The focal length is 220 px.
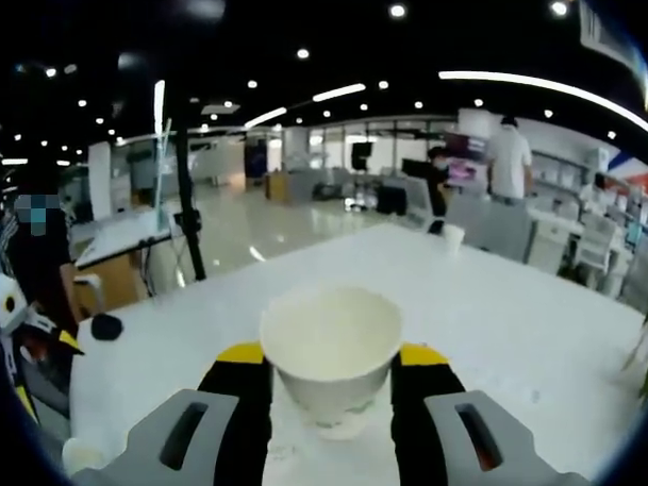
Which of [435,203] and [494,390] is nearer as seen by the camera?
[494,390]

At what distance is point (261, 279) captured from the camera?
54.4 centimetres

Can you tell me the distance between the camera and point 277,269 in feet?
1.937

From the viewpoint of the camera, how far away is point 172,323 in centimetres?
35.5

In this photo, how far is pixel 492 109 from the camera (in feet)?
10.039

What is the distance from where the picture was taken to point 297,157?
5.530 meters

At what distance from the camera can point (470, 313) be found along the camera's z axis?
389mm

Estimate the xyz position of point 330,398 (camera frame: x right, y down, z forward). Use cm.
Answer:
(0.2, 6.7, 8.0)

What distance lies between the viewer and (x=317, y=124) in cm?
543.9

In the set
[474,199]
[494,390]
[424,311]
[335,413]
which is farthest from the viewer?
[474,199]

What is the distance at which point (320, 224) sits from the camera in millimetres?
3946

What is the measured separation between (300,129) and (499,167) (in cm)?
510.2

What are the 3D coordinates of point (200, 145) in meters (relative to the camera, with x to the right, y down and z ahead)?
(-3.333, -2.638, 4.998)

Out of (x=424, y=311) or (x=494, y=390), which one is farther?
(x=424, y=311)

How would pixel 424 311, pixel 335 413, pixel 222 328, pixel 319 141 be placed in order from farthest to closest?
pixel 319 141, pixel 424 311, pixel 222 328, pixel 335 413

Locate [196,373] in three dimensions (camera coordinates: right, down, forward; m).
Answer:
(-0.195, 0.198, 0.259)

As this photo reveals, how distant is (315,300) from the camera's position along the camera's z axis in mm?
117

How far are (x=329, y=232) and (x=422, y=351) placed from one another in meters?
3.462

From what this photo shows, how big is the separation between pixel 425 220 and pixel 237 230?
301.5cm

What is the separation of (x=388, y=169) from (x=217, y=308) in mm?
5689

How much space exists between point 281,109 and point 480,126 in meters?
4.797

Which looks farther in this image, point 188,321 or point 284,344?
point 188,321

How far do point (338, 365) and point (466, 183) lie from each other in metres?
2.976
